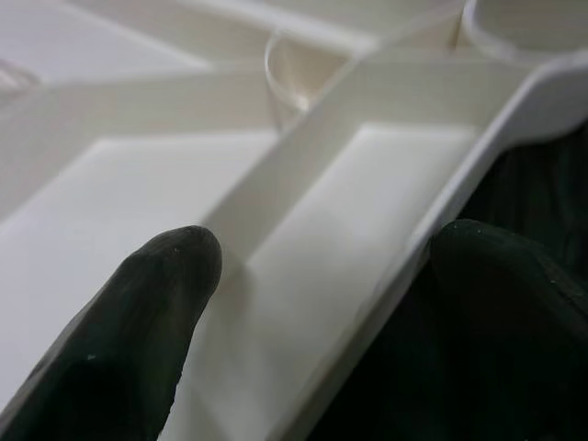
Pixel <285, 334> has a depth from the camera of 101 mm.
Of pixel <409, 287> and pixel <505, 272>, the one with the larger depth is pixel <409, 287>.
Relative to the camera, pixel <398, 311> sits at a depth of 100 mm.
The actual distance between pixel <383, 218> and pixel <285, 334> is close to 47 mm.
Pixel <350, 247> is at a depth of 114 mm.
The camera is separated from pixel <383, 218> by 117 mm.
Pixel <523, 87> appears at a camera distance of 110 mm.
